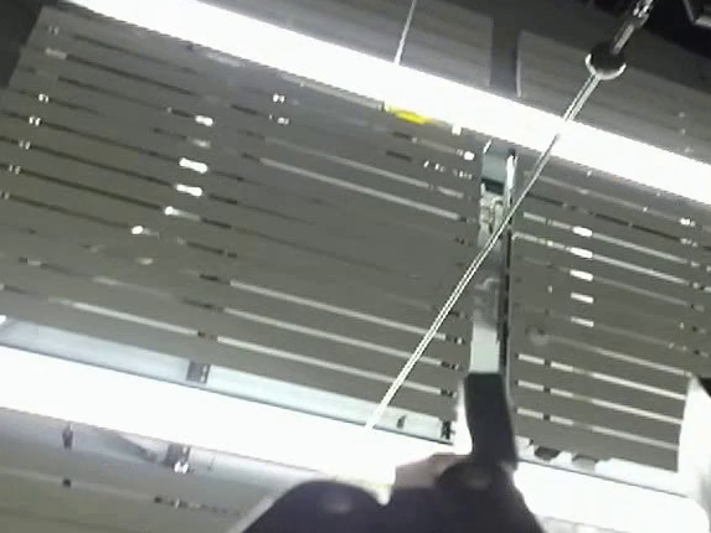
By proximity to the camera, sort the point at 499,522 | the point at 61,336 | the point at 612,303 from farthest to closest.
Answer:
the point at 612,303, the point at 61,336, the point at 499,522

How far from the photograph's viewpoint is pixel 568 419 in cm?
377.2

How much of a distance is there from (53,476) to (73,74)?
1.665m

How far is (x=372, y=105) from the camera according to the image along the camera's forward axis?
4.170 m

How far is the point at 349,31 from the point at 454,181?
819 millimetres

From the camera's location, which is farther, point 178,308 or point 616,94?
point 616,94

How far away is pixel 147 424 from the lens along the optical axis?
306.8cm

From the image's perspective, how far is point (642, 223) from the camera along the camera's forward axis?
446.9cm

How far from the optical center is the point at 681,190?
4154mm

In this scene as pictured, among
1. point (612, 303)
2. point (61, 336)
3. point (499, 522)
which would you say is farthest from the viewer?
point (612, 303)

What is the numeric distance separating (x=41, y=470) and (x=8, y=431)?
0.183 m

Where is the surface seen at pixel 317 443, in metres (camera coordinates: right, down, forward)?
(-0.132, 0.617, 3.156)

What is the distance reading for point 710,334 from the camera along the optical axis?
4.165m

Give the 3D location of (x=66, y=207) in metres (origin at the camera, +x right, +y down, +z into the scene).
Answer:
(-1.071, -0.214, 3.541)

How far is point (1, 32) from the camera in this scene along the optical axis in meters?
4.076

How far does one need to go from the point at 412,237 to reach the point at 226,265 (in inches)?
31.41

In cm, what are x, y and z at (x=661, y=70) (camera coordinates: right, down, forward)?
(157.2, -100.7, 463.0)

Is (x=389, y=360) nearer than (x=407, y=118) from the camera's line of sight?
Yes

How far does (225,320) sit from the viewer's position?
3452mm

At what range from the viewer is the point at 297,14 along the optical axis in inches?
163.55

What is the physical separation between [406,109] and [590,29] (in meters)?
1.377

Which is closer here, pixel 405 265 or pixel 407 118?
pixel 405 265

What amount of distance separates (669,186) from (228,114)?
2.006 meters
